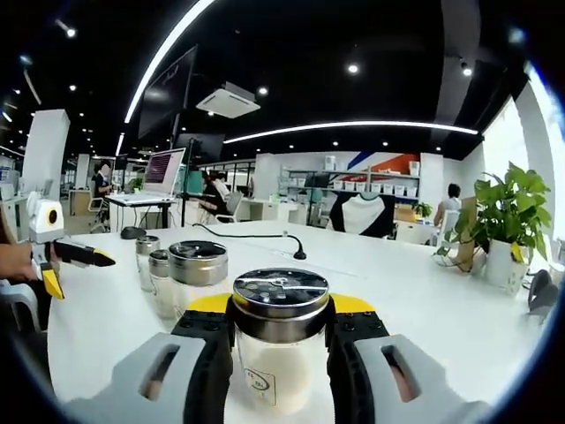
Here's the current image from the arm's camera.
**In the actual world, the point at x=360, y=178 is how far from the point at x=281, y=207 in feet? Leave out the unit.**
8.5

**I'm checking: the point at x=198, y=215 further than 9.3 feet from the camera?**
no

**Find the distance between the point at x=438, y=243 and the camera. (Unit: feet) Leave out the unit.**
5.2

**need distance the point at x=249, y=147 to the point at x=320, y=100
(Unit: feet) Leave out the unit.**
11.2

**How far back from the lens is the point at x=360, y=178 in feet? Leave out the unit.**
15.6

